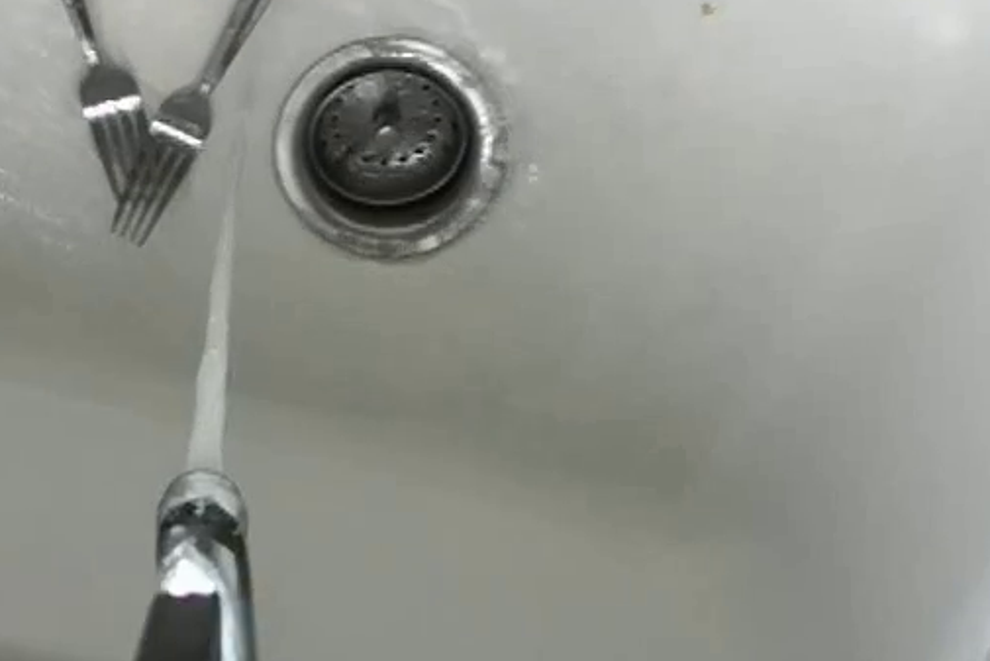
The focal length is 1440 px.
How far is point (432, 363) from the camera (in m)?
0.76
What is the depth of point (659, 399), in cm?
76.6
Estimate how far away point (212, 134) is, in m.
0.70
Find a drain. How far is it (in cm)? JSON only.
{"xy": [389, 148], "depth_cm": 70.7}
